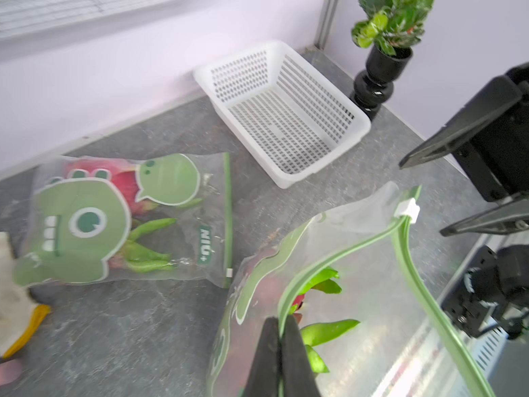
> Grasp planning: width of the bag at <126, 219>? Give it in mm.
Roughly 189 mm
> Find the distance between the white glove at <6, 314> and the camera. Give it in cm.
Roughly 35.2 cm
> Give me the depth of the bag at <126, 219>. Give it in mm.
Roughly 363 mm
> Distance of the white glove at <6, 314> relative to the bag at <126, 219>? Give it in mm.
Roughly 224 mm
